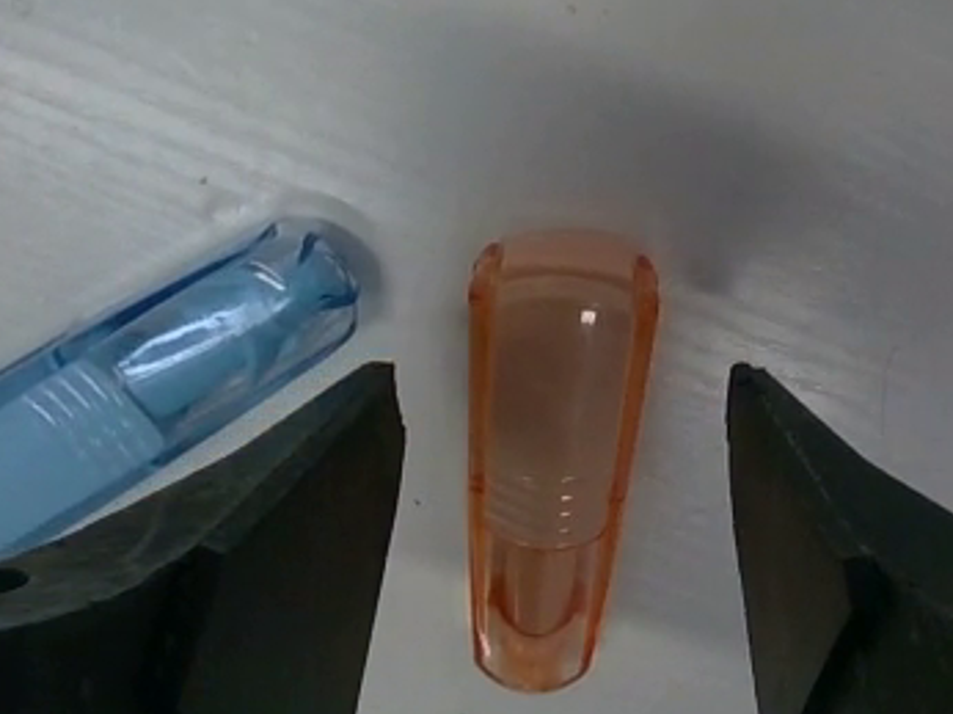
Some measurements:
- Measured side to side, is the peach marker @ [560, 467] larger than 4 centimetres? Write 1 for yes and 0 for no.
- 0
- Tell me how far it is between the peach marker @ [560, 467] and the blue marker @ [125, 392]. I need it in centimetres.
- approximately 6.4 centimetres
